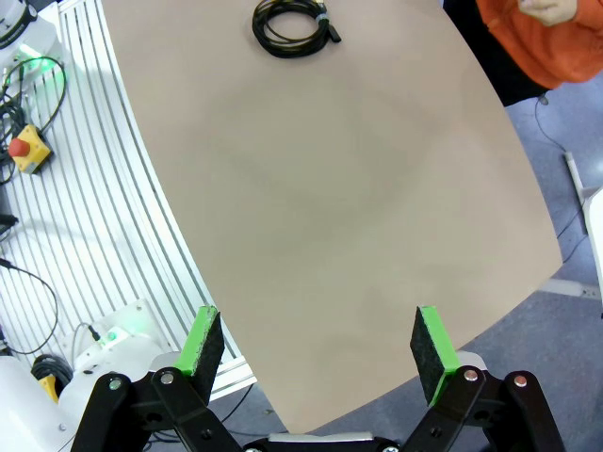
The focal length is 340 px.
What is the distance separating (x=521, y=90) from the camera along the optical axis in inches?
27.42

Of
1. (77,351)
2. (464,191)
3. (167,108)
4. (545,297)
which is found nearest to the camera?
(167,108)

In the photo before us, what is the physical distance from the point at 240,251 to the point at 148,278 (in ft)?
0.81

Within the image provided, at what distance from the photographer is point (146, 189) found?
0.61 meters

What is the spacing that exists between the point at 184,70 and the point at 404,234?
1.409 feet

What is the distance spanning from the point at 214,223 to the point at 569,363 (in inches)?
83.07

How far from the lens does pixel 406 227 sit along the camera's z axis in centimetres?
50.3

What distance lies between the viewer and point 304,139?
493 mm

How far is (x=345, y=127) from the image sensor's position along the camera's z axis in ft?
1.64

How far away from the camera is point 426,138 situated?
51.2 cm

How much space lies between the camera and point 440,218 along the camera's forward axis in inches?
20.05

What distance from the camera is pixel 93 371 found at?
15.83 inches

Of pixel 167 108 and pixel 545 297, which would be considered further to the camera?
pixel 545 297

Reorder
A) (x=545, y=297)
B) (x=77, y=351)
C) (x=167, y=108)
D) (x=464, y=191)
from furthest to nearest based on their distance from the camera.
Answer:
(x=545, y=297) > (x=77, y=351) > (x=464, y=191) > (x=167, y=108)

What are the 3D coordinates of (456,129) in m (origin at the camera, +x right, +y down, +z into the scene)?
(0.257, -0.172, 0.519)

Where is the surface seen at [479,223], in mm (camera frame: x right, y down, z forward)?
(290, -14, 516)

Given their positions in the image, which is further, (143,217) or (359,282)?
(143,217)

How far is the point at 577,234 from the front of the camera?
1.50 metres

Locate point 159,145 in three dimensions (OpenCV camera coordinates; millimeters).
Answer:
(-214, -129, 471)

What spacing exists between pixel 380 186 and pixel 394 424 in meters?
1.39

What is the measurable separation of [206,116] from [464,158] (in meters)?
0.42

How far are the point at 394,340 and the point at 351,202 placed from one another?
219 mm

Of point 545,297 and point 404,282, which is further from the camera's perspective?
point 545,297
